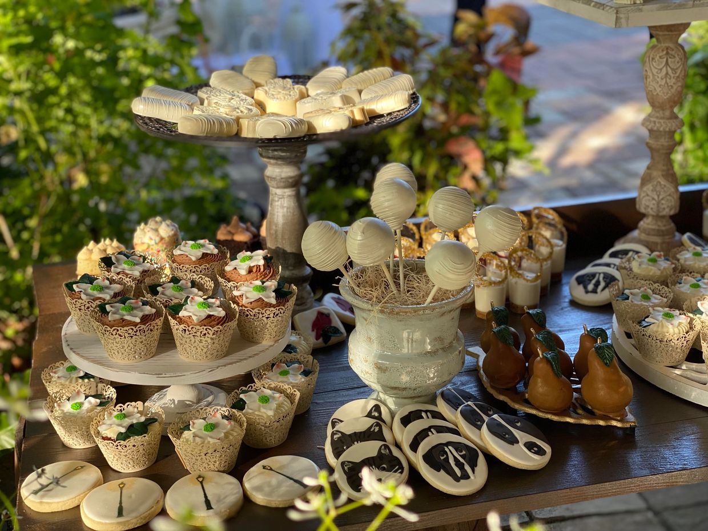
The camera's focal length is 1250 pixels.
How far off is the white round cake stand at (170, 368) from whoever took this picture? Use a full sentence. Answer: From where the picture was taken, the white round cake stand at (170, 368) is about 131 centimeters away.
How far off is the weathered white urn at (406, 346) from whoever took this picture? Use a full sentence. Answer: From where the picture was taken, the weathered white urn at (406, 346) is about 132 centimeters away.
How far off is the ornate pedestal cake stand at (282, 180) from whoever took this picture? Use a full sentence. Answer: From where the picture was taken, the ornate pedestal cake stand at (282, 180) is about 153 centimeters away.
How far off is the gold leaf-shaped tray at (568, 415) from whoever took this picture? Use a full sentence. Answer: From where the picture was taken, the gold leaf-shaped tray at (568, 415) is about 134 centimeters away.
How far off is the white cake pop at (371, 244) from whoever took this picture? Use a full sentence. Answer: From where the picture was taken, the white cake pop at (371, 244) is about 123 centimeters away.
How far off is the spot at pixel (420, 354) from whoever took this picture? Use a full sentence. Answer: From where the picture was taken, the spot at pixel (420, 354) is about 132 centimeters away.
